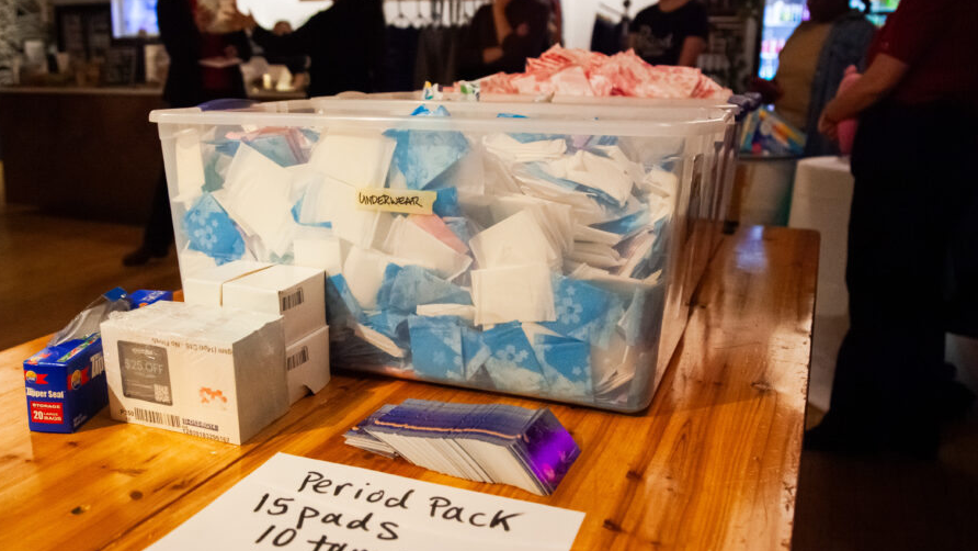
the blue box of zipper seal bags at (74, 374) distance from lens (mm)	1086
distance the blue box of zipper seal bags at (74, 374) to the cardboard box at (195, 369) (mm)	137
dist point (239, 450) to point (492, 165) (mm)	369
